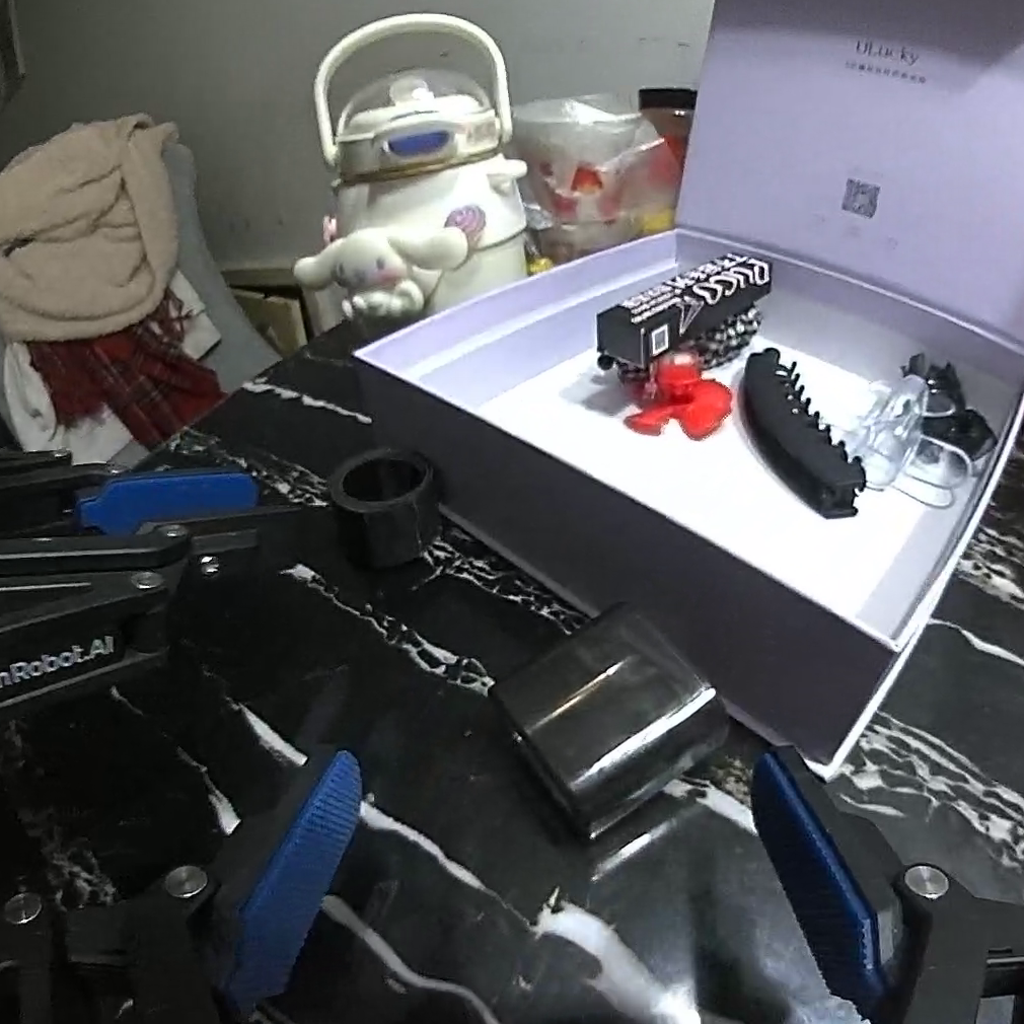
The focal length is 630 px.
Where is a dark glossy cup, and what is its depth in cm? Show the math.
Pixel: (610, 733)
Edges: (532, 771), (685, 661)
Size in pixels = sqrt((685 - 532)**2 + (771 - 661)**2) = 188 px
True size ~ 4.5 cm
Distance = focal length * true size / size in pixels = 630 * 4.5 / 188 = 15.1 cm
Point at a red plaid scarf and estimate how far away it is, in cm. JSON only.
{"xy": [124, 368], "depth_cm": 67.1}
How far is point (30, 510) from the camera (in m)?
0.13
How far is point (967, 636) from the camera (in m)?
0.19
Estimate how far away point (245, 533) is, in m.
0.15
